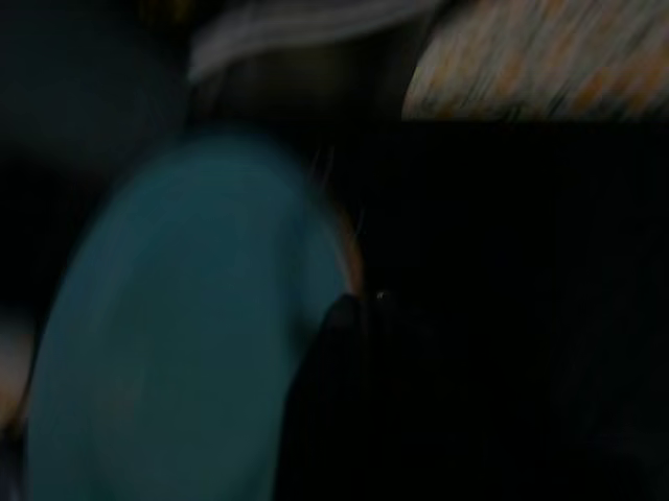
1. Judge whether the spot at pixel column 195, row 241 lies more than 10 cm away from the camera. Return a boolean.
true
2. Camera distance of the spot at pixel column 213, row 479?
I'd estimate 15.7 cm.
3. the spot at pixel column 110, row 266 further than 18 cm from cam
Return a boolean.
true
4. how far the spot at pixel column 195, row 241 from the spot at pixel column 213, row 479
9.8 cm or so.
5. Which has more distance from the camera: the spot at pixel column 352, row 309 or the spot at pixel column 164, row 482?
The spot at pixel column 164, row 482 is deeper.
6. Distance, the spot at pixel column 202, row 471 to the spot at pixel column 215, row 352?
approx 4.5 cm
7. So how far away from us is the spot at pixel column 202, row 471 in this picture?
Roughly 16.2 cm from the viewpoint.
